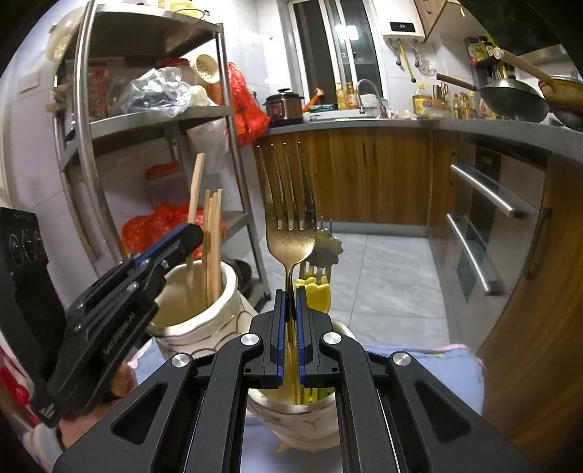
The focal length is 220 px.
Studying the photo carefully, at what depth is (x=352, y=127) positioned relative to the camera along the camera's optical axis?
1.205 meters

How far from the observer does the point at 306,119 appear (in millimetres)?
1603

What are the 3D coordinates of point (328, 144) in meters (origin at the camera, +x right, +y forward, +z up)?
(0.233, 1.313, 0.606)

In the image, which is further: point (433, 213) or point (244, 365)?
point (433, 213)

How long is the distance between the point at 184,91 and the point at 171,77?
0.209 ft

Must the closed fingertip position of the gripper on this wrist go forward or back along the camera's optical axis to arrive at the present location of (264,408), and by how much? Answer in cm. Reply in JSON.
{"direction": "back", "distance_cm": 2.1}

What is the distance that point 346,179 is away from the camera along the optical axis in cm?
138.7

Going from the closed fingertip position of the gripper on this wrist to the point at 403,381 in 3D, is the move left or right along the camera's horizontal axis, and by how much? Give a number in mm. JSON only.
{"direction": "right", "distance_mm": 33}

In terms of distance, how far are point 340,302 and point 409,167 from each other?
2.972ft

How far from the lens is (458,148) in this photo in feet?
2.133

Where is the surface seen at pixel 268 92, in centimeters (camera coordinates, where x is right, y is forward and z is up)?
(-19.9, 162.1, 126.9)

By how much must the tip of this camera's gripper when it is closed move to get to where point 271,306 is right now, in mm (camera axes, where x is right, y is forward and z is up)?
(-100, 933, -286)

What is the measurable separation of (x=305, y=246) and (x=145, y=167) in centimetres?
93.1

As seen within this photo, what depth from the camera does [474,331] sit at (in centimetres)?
46.0

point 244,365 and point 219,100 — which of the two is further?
point 219,100

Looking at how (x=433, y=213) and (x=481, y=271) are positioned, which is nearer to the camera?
(x=481, y=271)

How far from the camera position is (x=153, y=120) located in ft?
1.379

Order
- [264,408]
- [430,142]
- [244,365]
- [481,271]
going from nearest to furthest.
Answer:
1. [244,365]
2. [264,408]
3. [481,271]
4. [430,142]

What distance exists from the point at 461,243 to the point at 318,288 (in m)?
0.717

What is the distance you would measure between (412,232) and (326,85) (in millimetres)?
1474

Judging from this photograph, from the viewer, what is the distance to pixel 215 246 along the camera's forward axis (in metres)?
0.163

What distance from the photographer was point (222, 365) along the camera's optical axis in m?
0.063

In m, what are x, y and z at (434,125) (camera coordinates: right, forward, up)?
(0.740, 0.879, 0.597)

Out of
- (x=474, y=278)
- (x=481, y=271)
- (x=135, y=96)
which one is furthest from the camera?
(x=474, y=278)

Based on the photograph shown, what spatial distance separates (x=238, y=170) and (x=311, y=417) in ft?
2.692

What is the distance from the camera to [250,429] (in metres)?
0.165

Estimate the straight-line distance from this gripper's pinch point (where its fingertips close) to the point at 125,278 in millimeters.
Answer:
132
